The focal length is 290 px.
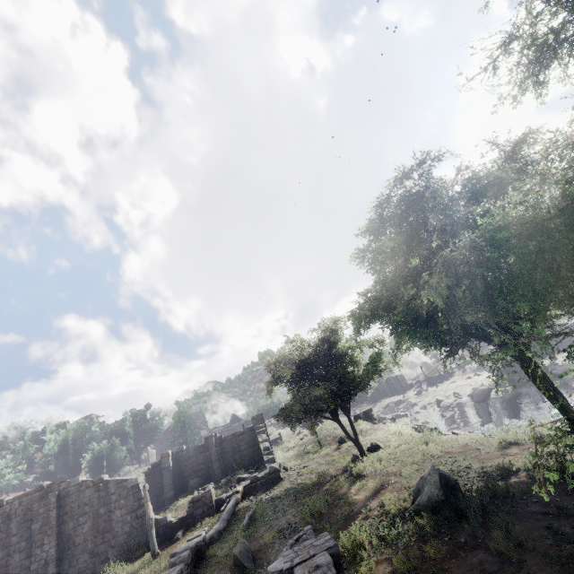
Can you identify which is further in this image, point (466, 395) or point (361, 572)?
point (466, 395)

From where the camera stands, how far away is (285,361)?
18.6 metres

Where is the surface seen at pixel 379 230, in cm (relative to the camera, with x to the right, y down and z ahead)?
(470, -289, 1454)

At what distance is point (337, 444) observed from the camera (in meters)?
25.9

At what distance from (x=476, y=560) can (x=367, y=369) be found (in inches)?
429

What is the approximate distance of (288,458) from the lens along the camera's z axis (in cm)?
3000

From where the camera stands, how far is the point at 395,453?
1770 cm

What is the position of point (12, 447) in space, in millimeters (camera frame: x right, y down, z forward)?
(-74171, 43438, 77438)

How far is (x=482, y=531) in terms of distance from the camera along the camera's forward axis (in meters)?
7.84

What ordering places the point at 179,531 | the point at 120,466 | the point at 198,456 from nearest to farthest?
the point at 179,531 < the point at 198,456 < the point at 120,466

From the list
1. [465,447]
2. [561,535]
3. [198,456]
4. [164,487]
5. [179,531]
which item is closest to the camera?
[561,535]

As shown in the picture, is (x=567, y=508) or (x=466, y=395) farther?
(x=466, y=395)

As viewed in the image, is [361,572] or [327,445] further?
[327,445]

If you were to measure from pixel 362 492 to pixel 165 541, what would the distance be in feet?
44.7

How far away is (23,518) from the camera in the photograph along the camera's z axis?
18.2 metres

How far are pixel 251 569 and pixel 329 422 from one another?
78.3 ft

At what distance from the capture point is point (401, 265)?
9.86 meters

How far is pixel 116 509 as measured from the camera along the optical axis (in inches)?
739

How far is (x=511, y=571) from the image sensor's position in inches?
250

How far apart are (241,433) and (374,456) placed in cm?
1577

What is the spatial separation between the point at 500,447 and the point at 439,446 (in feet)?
10.2

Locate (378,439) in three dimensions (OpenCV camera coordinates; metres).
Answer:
(6.99, 11.75, 22.05)

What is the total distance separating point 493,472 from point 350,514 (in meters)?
5.76
